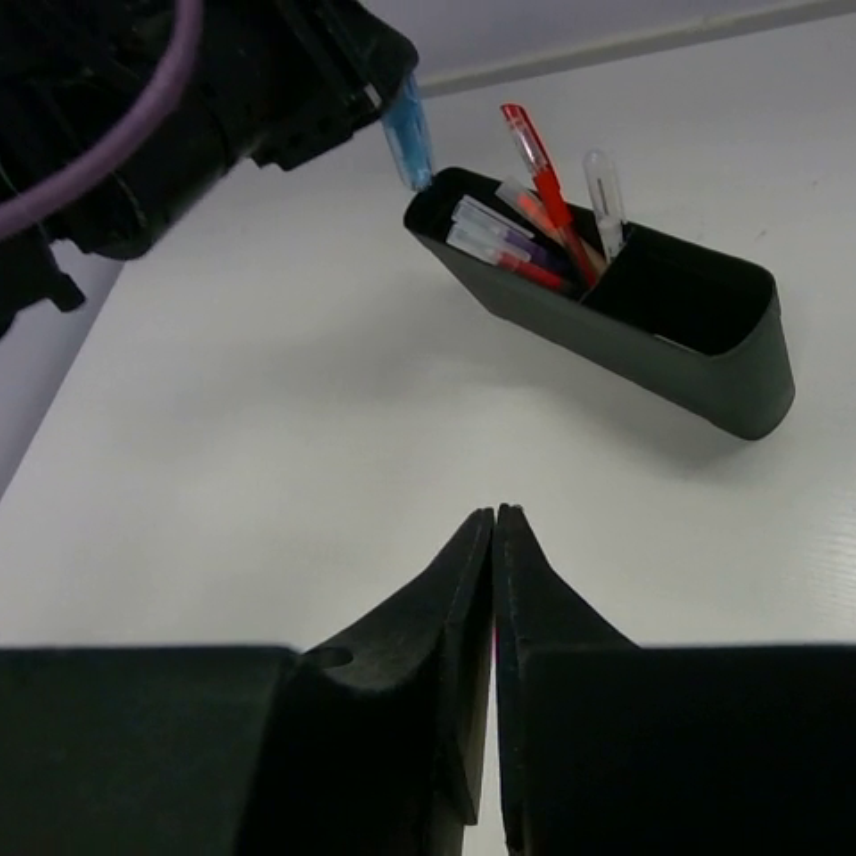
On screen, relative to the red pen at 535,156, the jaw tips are lower.
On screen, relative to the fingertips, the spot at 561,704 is lower.
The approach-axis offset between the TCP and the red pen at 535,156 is 0.26m.
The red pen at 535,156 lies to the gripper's right.
